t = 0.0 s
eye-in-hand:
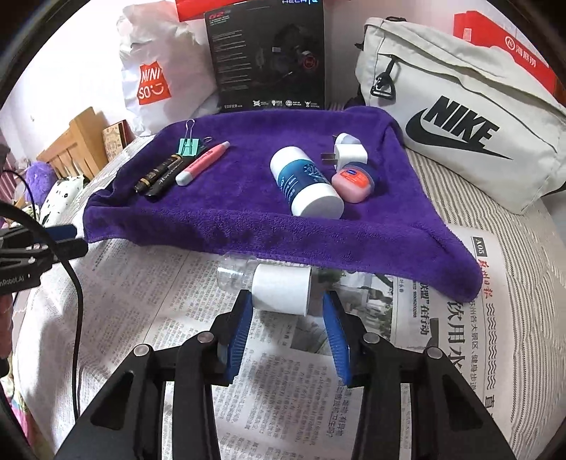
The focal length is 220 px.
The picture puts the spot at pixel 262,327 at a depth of 127 millimeters.
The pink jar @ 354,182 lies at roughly 171 millimeters from the camera.
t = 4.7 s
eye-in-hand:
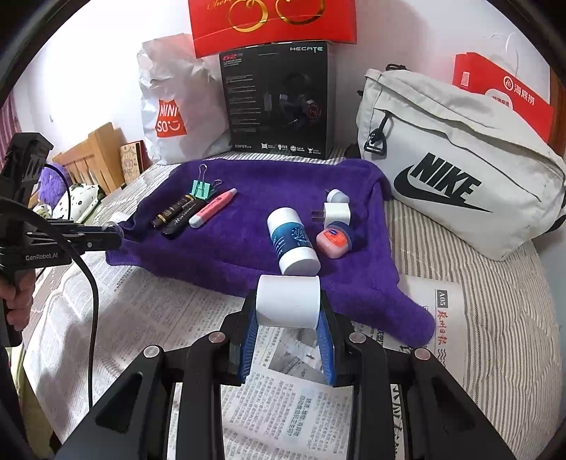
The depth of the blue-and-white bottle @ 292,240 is 198 millimeters.
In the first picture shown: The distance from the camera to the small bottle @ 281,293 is 115 millimeters.
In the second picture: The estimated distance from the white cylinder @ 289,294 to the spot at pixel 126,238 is 255 millimeters.
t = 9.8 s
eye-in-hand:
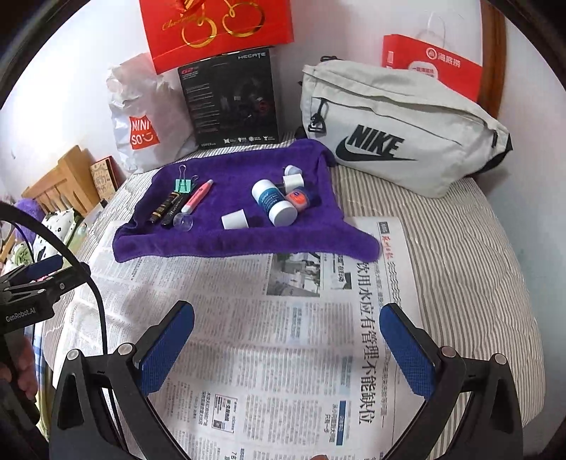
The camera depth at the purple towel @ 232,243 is 265 millimeters.
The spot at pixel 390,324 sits 95 millimeters from the camera.
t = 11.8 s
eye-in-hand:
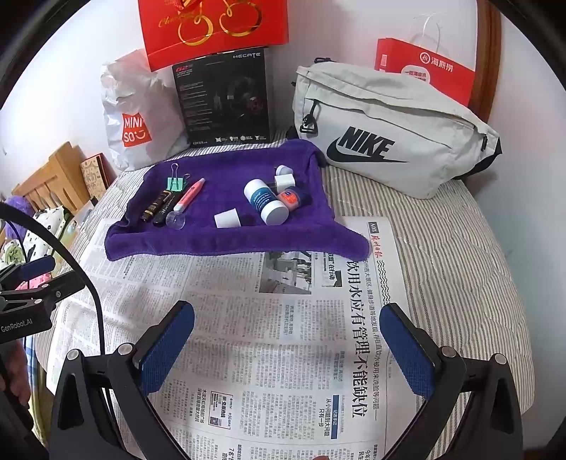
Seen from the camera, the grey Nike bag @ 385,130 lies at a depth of 296 millimeters.
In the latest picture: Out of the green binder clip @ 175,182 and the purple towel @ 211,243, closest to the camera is the purple towel.
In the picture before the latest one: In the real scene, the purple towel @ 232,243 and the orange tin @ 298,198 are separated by 112 millimeters, point to point.
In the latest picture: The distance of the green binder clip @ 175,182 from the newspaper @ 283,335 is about 332 millimeters.
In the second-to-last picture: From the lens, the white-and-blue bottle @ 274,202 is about 280 millimeters away.
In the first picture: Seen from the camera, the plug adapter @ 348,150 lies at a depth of 191 millimeters.
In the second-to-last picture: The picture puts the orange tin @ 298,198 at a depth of 305 millimeters.
